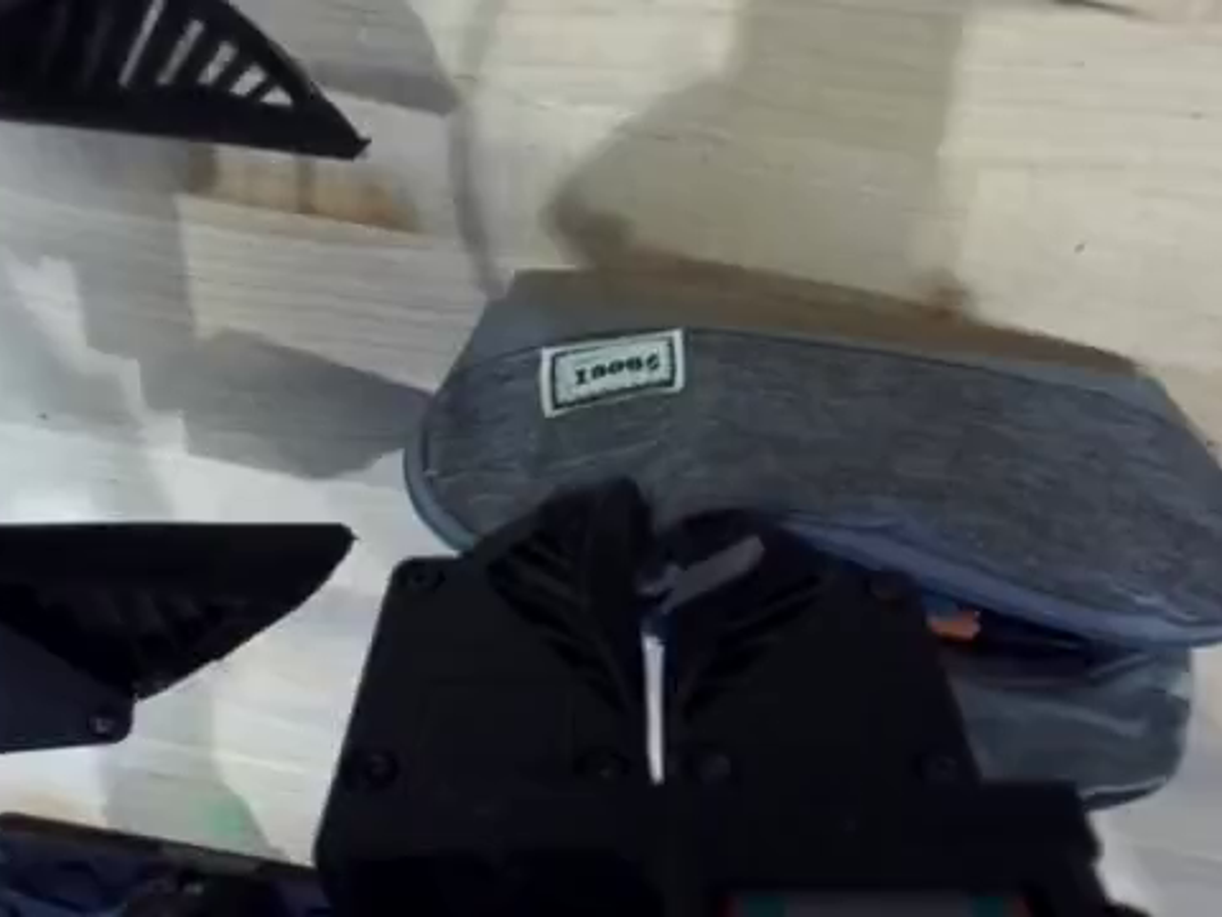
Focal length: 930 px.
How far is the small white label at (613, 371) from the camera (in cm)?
22.8
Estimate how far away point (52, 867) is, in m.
0.412
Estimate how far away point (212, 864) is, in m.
0.408
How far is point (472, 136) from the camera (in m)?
0.274
